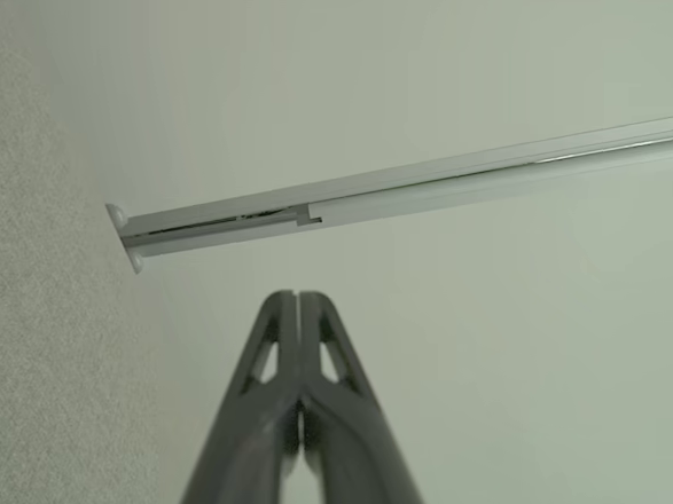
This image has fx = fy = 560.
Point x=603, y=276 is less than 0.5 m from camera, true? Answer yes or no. No.
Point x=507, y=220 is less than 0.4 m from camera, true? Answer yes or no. No.
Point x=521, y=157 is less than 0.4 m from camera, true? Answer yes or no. No.
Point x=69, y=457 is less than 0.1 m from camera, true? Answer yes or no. No.
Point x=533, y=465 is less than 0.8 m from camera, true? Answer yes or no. No.
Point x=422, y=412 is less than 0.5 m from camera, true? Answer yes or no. No.
